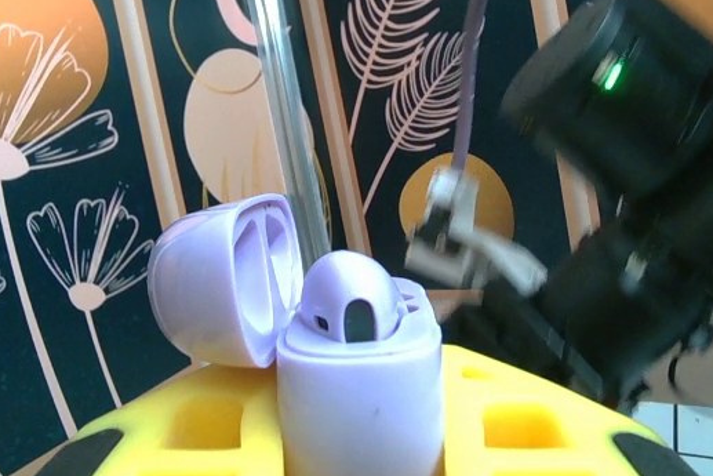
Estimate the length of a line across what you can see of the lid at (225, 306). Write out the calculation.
Physical size ≈ 2.1 cm
Opposite edges: (225, 204), (225, 364)
Size in the image = 364 − 204 = 160 px
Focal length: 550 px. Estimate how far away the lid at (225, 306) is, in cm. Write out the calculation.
Distance = focal length × physical size ÷ size in the image = 550 × 2.1 ÷ 160 = 7.2 cm
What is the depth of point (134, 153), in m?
0.668
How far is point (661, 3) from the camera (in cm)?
20.2
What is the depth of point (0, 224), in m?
0.530
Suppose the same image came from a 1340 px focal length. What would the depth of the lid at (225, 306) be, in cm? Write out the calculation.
Distance = focal length × physical size ÷ size in the image = 1340 × 2.1 ÷ 160 = 17.6 cm
